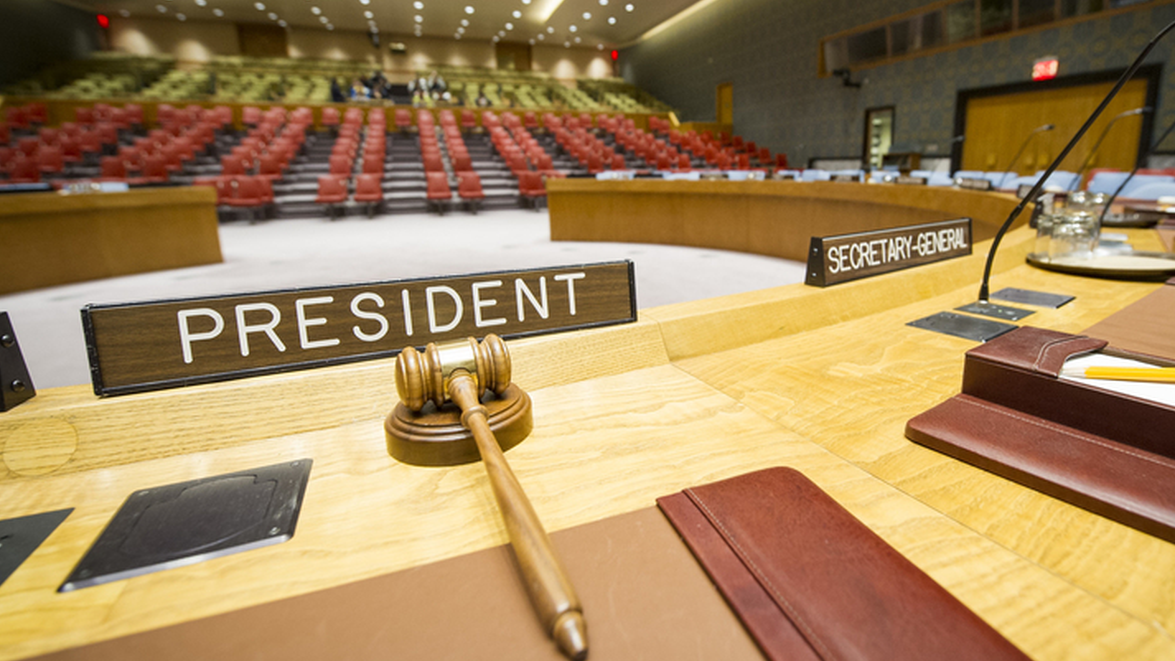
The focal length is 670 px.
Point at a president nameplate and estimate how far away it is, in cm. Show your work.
Position in the image: (343, 322)
Edges: (91, 351), (630, 287)
Size in pixels = sqrt((630 - 91)**2 + (351 - 287)**2) = 543 px
Actual size ~ 37.0 cm
Distance = focal length * actual size / size in pixels = 670 * 37.0 / 543 = 45.7 cm
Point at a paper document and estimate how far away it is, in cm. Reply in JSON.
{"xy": [1172, 391], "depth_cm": 40.0}
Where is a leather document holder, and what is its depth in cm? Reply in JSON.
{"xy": [1109, 411], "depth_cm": 37.5}
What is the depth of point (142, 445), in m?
0.40
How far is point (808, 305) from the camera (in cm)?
64.4
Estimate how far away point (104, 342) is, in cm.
40.4
